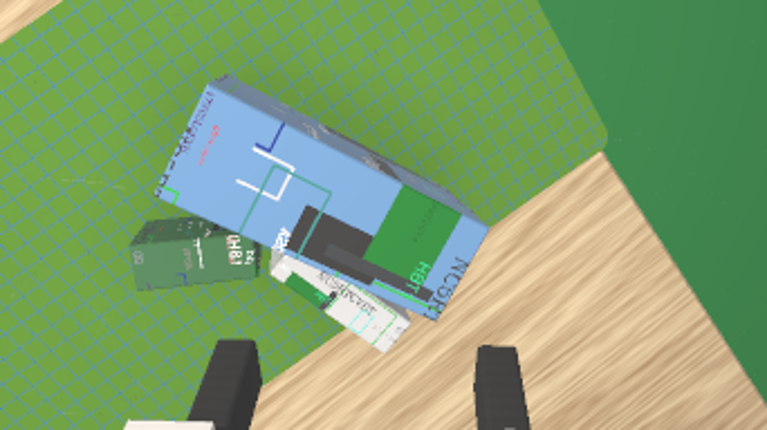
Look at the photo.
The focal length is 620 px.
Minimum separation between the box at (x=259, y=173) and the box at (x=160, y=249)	0.7 centimeters
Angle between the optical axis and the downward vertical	18°
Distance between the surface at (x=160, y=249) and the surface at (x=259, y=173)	6.9 centimeters
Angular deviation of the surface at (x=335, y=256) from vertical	90°
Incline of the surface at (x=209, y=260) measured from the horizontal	0°
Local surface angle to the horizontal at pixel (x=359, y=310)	0°
